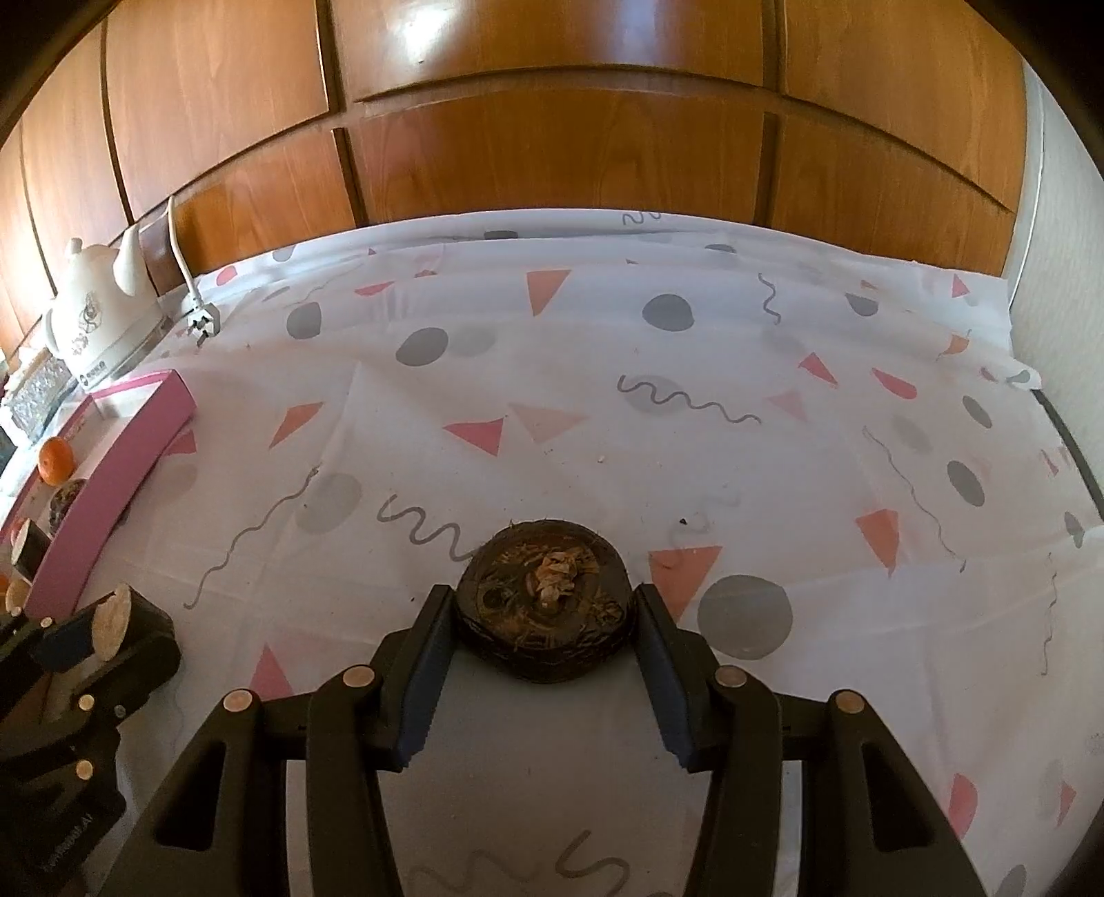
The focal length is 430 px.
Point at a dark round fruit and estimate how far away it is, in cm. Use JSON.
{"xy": [546, 605], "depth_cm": 9.8}
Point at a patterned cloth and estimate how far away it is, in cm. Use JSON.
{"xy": [806, 437], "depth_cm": 16.0}
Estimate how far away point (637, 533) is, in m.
0.136
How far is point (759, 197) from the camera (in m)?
0.284
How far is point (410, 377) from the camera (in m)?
0.202
